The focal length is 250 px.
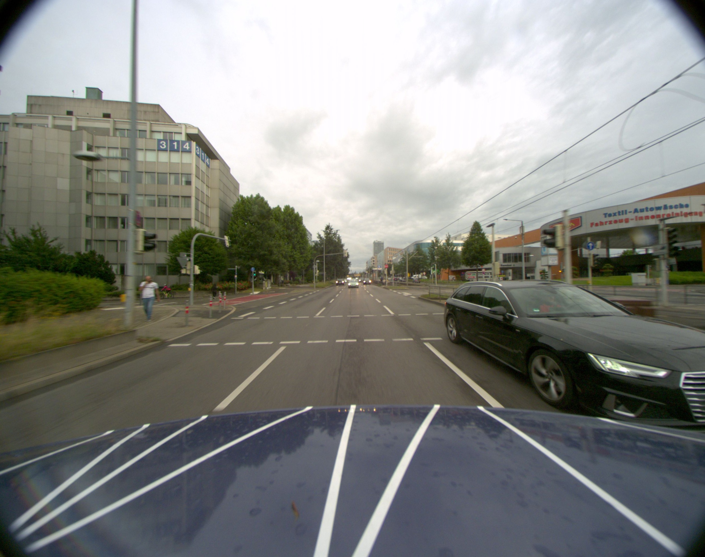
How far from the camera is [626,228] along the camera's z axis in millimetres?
52977

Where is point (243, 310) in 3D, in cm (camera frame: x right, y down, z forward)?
(-634, 165, 1420)

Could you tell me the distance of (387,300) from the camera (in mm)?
17707

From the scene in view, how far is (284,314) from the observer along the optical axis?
12.1m

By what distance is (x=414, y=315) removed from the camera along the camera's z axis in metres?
10.8

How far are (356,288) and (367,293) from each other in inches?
405

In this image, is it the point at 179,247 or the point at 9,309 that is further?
the point at 179,247

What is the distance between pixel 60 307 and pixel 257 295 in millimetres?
18838

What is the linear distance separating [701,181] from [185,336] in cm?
8403

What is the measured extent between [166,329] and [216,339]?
2.53 m

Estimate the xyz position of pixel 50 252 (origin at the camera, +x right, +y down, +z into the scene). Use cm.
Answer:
(-3548, -332, 2900)

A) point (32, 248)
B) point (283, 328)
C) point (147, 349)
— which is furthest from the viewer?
point (32, 248)

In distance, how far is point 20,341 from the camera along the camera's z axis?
14.4 ft

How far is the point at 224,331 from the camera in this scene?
28.0ft

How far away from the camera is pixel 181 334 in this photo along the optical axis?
7987mm

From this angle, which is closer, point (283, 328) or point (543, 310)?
point (543, 310)

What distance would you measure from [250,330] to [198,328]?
2.07 meters

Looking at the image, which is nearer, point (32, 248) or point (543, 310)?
point (543, 310)

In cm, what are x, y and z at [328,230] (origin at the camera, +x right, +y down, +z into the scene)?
(-589, -1201, 5823)

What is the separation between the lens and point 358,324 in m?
9.09

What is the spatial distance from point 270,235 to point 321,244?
1916 centimetres

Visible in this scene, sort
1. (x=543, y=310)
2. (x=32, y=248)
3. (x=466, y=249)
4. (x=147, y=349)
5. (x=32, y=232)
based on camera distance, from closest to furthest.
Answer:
(x=543, y=310) → (x=147, y=349) → (x=32, y=248) → (x=32, y=232) → (x=466, y=249)

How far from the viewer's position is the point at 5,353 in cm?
410
